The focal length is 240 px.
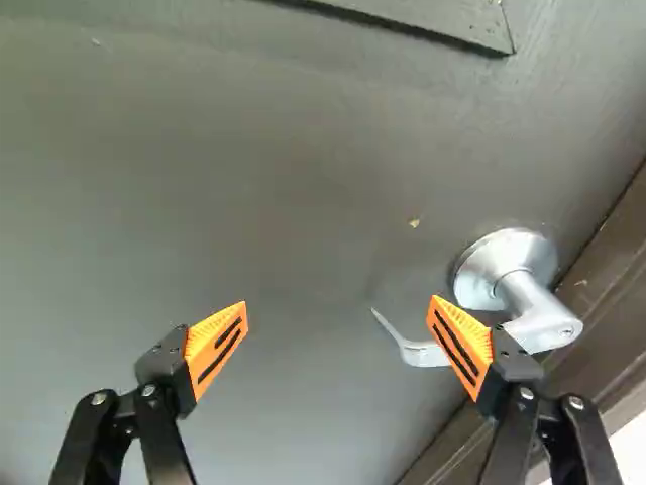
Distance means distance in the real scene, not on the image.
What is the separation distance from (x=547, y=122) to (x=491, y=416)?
179mm

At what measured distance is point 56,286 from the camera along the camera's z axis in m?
0.200

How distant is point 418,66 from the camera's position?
13.8 cm

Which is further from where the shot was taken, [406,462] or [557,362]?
[406,462]

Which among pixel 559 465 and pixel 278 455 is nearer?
pixel 559 465

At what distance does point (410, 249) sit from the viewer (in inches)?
7.61

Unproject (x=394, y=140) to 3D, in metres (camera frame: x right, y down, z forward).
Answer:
(0.041, -0.073, 0.157)

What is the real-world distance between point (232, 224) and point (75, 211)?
0.373 feet

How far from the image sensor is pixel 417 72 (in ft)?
0.457

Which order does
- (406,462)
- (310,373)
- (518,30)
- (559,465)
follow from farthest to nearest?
1. (406,462)
2. (310,373)
3. (518,30)
4. (559,465)

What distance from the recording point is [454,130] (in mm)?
154

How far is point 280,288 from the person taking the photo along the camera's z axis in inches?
8.15

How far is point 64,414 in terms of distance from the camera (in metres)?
0.280

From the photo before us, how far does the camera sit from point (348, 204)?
175 mm

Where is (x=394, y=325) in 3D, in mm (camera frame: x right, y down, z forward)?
(61, 70, 231)

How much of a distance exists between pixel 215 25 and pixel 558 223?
268 millimetres

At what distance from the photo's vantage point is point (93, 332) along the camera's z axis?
22.6 cm

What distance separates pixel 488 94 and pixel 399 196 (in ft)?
0.259

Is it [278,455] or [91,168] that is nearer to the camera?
[91,168]

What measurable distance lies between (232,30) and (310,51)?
4.4 centimetres

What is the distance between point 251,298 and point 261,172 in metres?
0.108

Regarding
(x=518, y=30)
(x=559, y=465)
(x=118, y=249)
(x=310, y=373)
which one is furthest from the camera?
(x=310, y=373)

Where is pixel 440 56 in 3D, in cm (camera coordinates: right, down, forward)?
(6.3, -11.3, 13.6)
